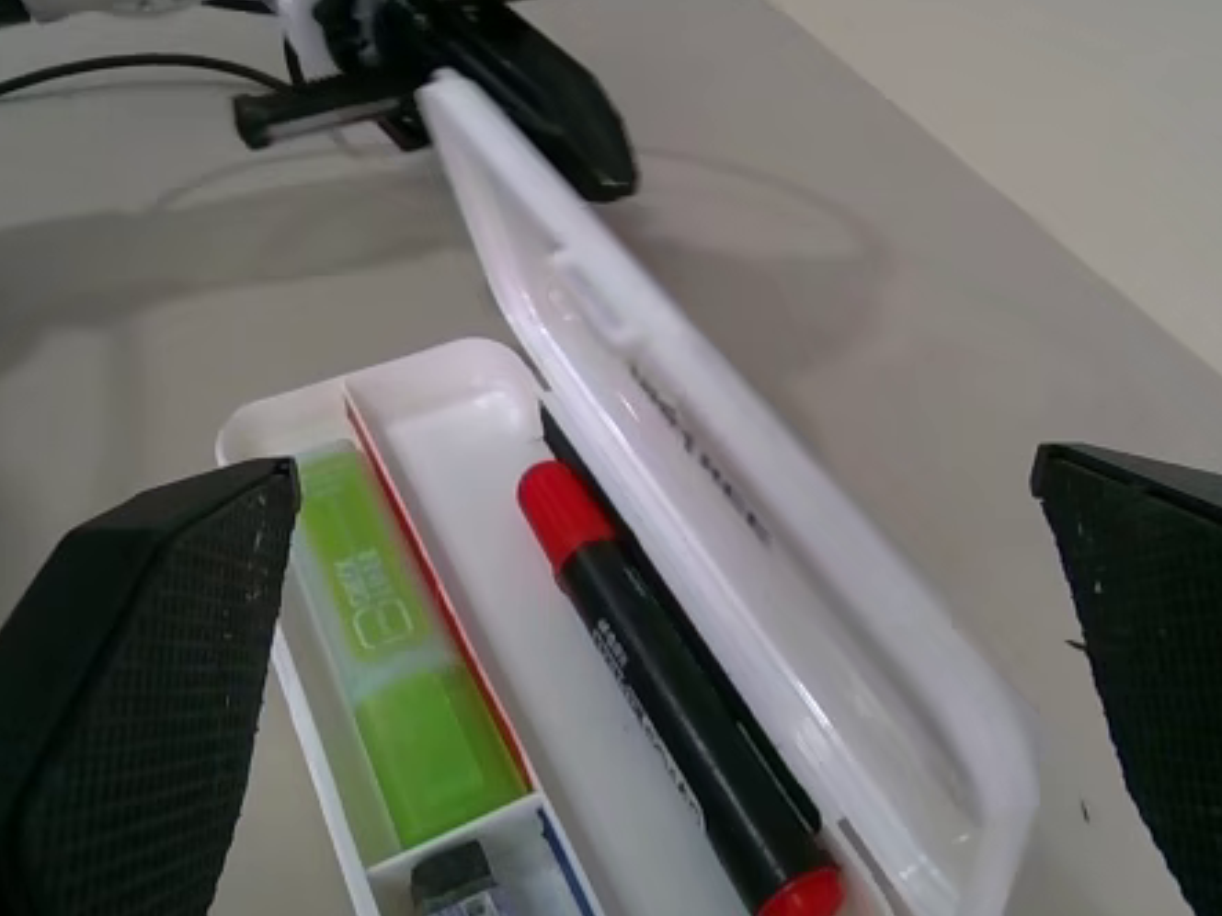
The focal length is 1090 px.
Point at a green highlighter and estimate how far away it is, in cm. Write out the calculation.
Location: (423, 718)
Opposite edges: (336, 660), (440, 616)
Apparent size = sqrt((440 - 336)**2 + (660 - 616)**2) = 113 px
Real size ~ 2.6 cm
Depth = focal length * real size / apparent size = 1090 * 2.6 / 113 = 25.1 cm
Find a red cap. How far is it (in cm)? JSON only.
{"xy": [564, 517], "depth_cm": 26.8}
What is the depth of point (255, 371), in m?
0.335
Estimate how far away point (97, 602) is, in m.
0.069
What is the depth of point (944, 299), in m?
0.374
